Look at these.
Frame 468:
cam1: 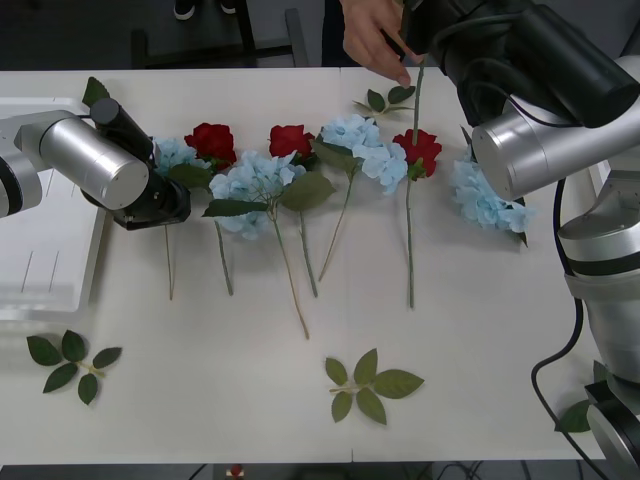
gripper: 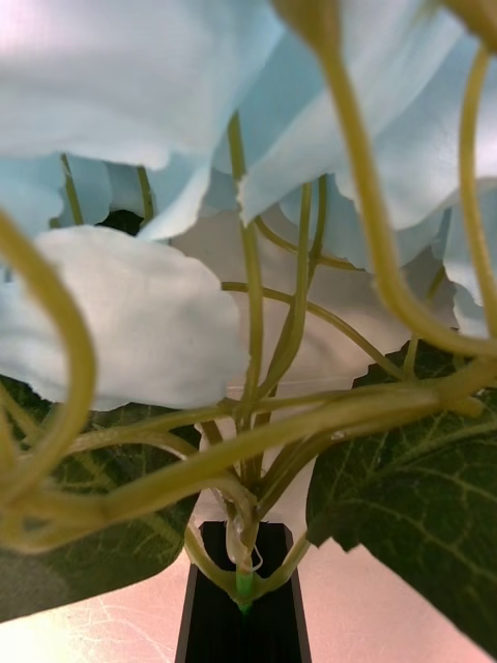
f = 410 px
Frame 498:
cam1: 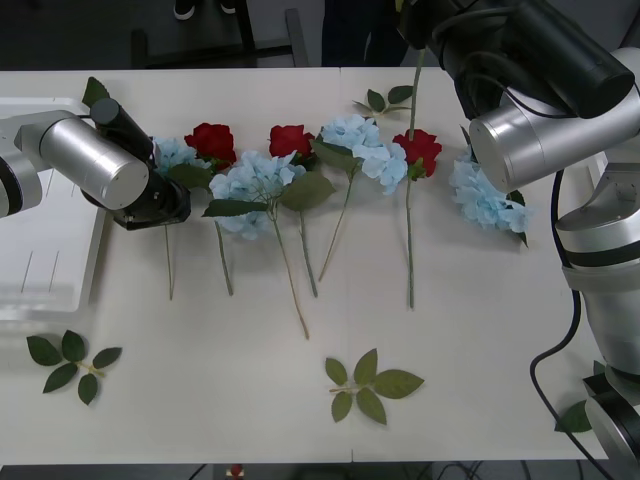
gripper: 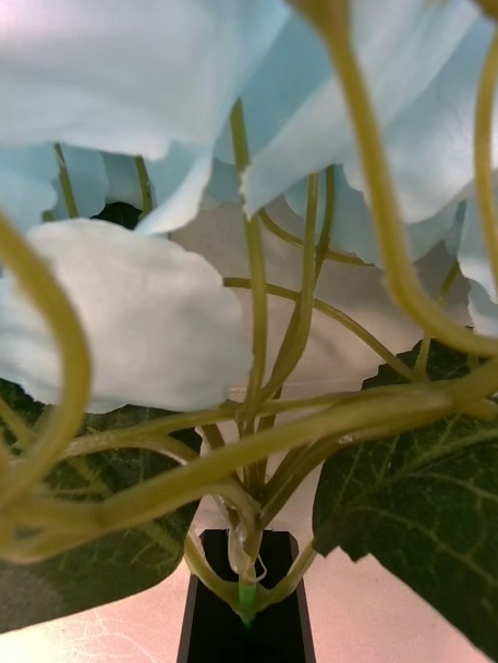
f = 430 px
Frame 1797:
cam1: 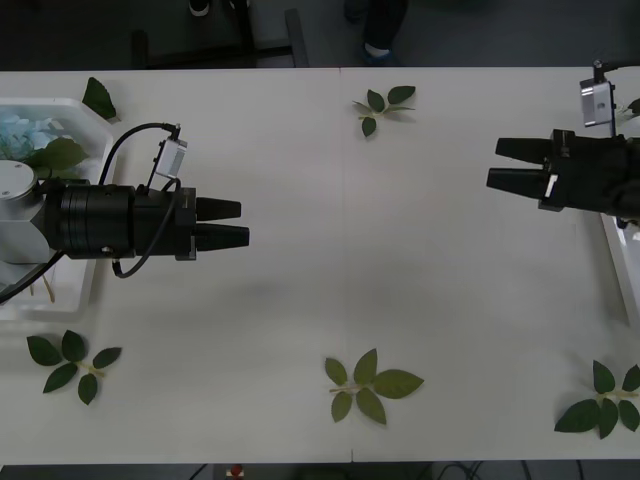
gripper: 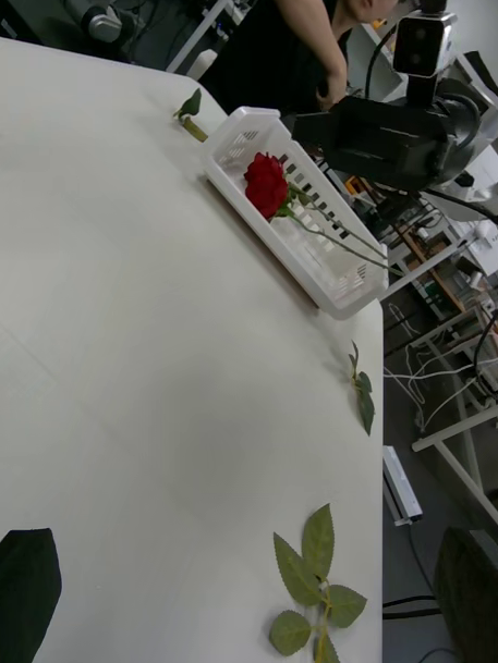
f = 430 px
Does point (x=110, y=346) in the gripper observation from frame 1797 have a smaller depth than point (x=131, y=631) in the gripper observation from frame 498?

No

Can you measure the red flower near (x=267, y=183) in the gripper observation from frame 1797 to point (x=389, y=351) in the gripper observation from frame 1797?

~301.4 cm

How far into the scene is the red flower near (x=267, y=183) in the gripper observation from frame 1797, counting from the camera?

~71.1 cm

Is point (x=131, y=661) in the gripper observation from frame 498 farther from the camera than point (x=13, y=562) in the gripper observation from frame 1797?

Yes

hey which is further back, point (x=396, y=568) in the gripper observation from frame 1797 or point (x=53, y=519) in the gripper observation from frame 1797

Point (x=396, y=568) in the gripper observation from frame 1797

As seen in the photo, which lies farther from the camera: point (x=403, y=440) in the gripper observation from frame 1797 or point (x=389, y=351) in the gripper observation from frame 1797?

Point (x=389, y=351) in the gripper observation from frame 1797

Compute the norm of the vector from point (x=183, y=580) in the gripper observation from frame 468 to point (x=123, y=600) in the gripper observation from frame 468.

~1.9 cm

